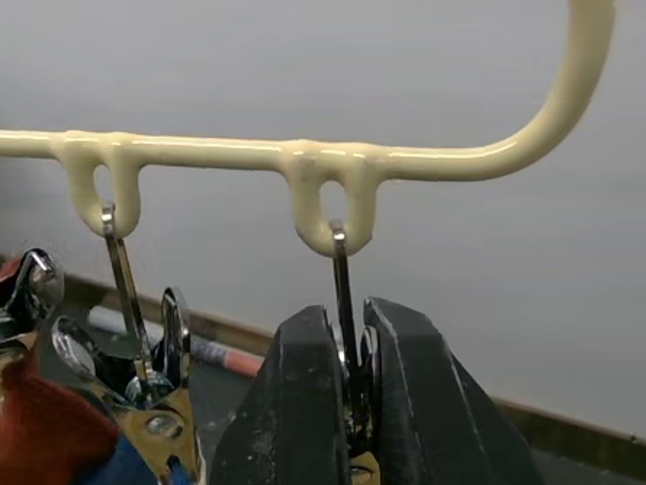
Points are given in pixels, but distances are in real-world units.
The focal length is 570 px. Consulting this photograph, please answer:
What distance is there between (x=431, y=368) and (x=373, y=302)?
23 millimetres

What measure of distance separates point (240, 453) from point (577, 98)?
71mm

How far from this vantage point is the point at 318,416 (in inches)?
2.69

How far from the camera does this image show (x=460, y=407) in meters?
0.071

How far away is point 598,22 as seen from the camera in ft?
0.272

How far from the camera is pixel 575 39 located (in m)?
0.085

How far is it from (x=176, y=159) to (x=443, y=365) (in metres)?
0.068

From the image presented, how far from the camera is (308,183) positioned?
104mm

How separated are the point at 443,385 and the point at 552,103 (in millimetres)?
49

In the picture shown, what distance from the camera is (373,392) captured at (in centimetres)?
8.6

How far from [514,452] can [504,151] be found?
52 mm

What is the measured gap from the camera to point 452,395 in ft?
0.237

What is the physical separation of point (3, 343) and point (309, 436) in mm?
121

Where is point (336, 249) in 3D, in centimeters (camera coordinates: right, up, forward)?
(0.2, -0.1, 10.5)

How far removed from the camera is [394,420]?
7.4 centimetres

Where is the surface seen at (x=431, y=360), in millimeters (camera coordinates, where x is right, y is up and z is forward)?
(15, -16, 78)

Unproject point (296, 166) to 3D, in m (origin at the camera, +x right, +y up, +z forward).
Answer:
(-0.005, 0.014, 0.103)

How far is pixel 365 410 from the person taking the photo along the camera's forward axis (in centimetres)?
8.6
